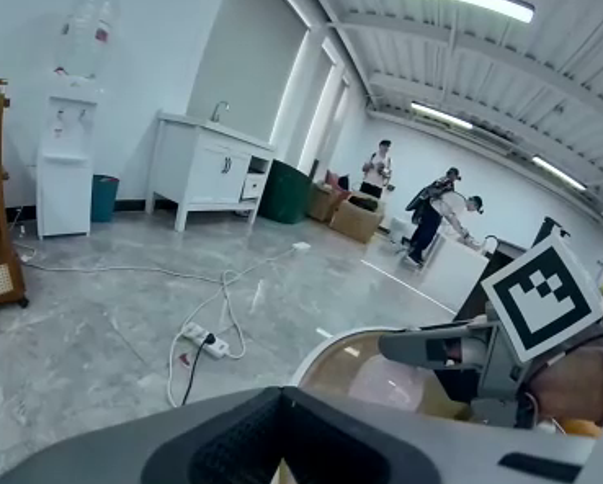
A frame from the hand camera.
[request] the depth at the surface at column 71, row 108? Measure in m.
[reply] Approximately 0.829 m.
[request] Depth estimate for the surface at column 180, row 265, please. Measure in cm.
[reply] Roughly 121.9 cm.
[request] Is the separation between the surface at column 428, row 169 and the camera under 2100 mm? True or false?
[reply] false
